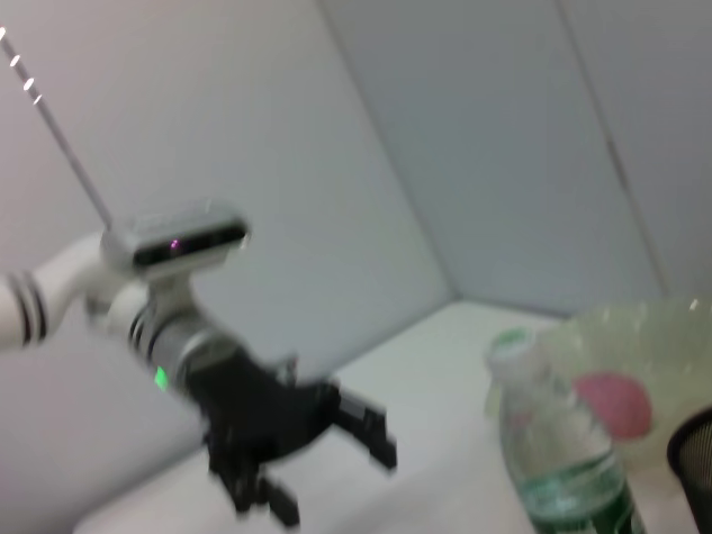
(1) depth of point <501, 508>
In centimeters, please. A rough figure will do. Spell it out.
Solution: fifty-two centimetres
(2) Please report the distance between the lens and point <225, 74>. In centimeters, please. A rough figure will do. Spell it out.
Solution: eighty-eight centimetres
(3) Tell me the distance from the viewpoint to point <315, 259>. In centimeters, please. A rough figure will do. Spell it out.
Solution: ninety-five centimetres
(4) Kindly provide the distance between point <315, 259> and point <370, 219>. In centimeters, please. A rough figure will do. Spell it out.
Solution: ten centimetres
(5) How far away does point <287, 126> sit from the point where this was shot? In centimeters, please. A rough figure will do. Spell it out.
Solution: ninety-one centimetres
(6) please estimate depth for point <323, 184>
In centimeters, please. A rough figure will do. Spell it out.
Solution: ninety-four centimetres
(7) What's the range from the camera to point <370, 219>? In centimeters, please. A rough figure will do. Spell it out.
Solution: ninety-seven centimetres
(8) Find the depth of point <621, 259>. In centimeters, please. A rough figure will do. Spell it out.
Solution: sixty-five centimetres
